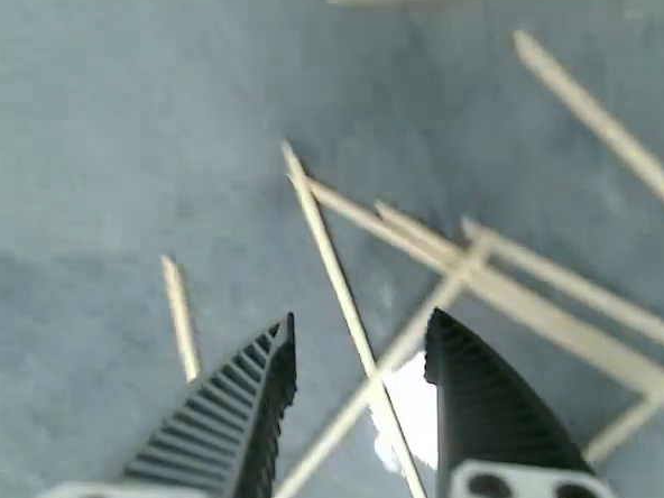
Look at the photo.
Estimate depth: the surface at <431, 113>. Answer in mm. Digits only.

224

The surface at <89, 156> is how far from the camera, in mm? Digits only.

261

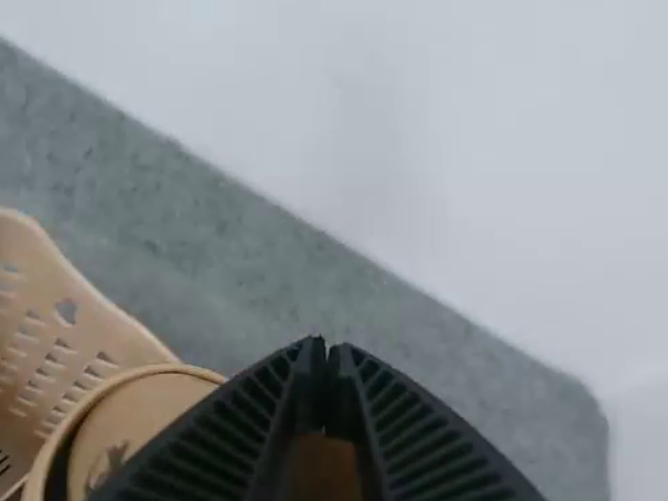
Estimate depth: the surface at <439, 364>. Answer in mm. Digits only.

519

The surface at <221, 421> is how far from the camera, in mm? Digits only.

100

